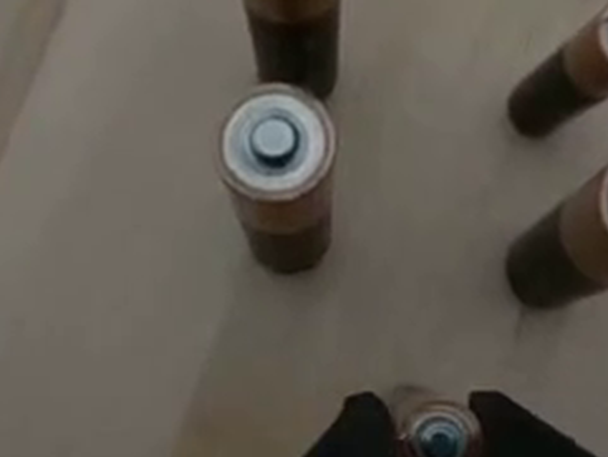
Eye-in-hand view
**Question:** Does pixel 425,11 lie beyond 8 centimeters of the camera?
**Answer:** yes

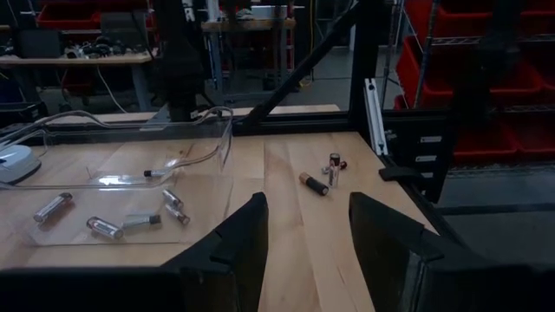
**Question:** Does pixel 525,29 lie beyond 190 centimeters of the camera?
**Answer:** no

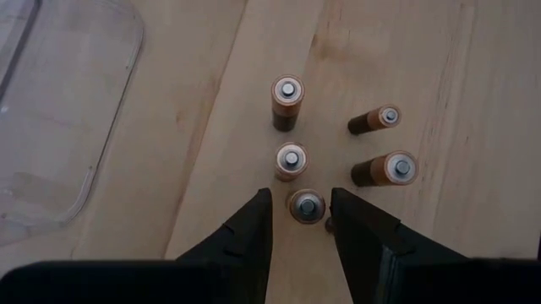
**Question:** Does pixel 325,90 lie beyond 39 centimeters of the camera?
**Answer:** no

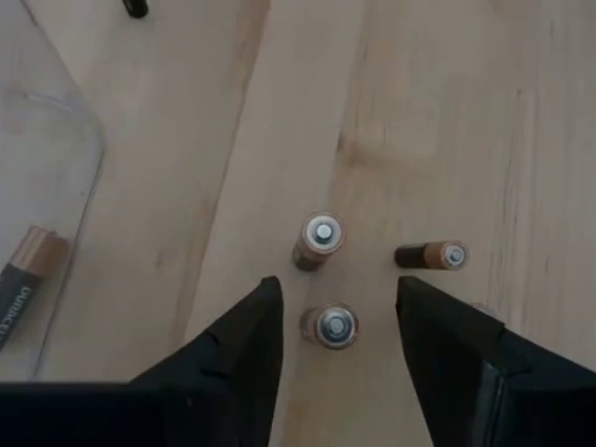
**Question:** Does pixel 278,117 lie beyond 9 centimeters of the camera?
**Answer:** yes

